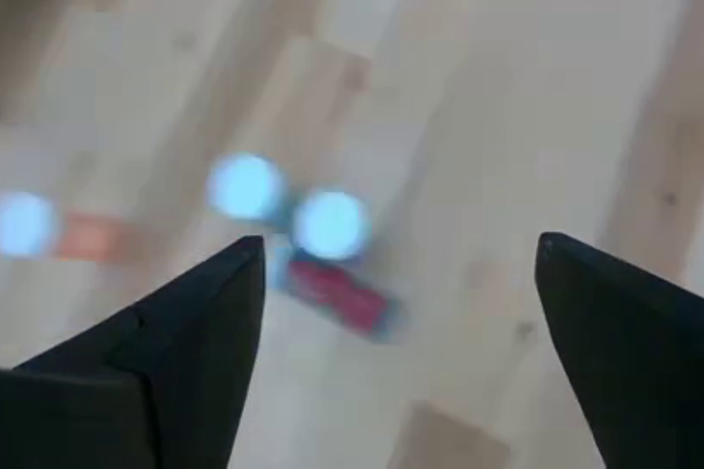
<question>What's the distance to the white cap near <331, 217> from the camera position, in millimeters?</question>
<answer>Estimated at 217 mm.</answer>
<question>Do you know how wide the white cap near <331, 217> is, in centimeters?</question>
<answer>2.9 cm wide.</answer>
